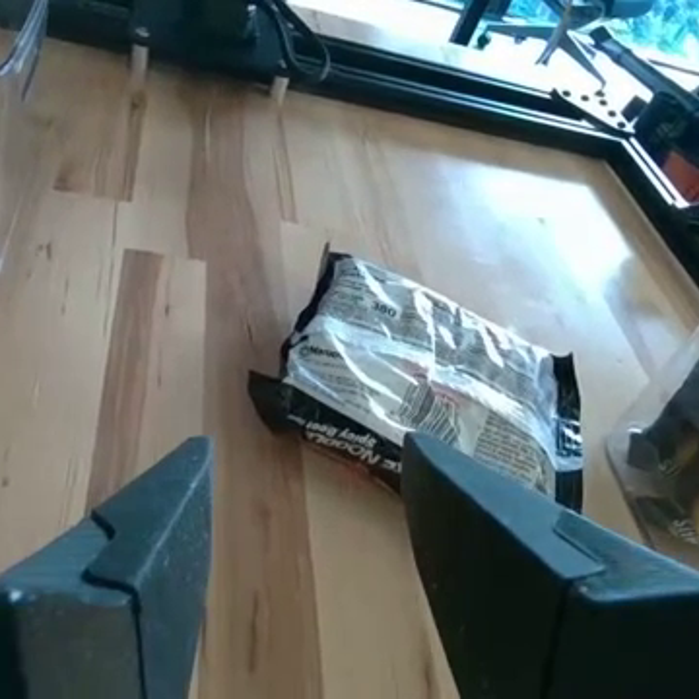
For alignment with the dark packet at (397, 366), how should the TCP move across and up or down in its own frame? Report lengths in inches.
Right: 2.0 in; down: 1.9 in
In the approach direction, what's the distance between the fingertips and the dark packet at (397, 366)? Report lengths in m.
0.159 m
